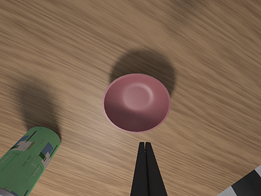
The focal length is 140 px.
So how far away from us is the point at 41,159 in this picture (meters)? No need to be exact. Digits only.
0.23
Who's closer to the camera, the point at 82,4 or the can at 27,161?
point at 82,4
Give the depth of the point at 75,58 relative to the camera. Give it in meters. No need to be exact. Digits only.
0.22
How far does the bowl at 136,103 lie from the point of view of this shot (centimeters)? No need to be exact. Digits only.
25
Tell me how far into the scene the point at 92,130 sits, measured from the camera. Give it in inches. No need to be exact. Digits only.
11
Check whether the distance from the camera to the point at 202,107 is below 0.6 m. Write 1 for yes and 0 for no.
1
